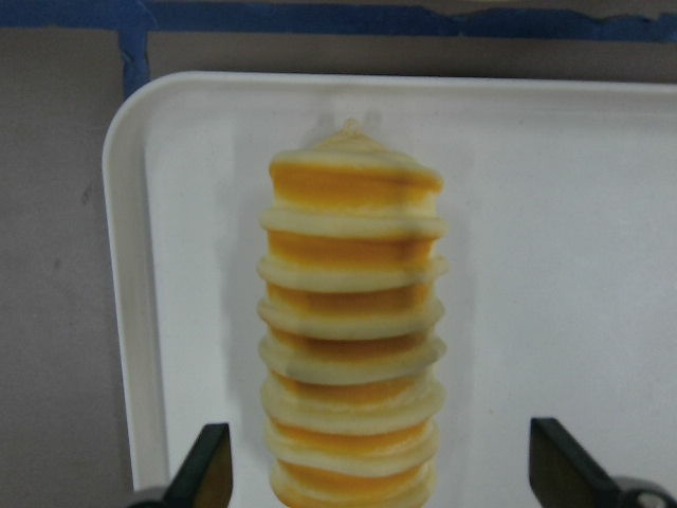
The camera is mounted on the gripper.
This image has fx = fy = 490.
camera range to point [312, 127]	18.0 centimeters
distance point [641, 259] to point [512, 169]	6.5 centimeters
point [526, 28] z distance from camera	17.4 centimeters
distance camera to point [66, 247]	19.3 centimeters
